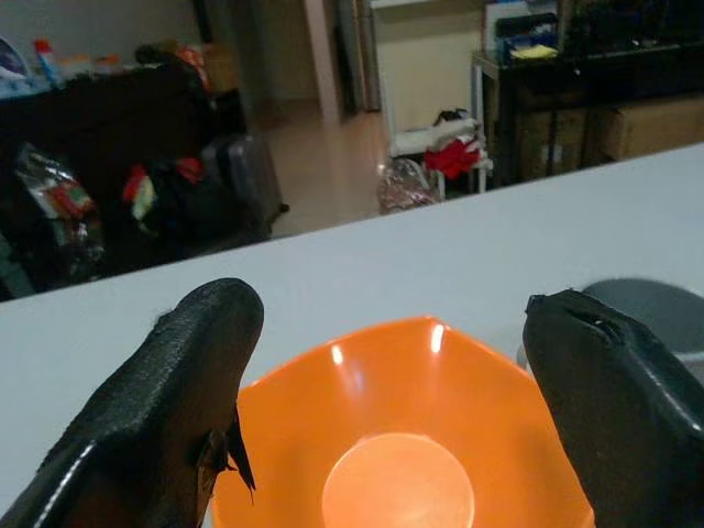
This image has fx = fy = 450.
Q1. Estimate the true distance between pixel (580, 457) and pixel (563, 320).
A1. 2.4 centimeters

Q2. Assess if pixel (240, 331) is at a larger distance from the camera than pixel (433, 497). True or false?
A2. false

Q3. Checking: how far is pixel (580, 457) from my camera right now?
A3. 8.0 centimeters

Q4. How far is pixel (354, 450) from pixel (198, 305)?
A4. 22.6 centimeters

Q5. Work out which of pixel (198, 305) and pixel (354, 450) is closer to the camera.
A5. pixel (198, 305)

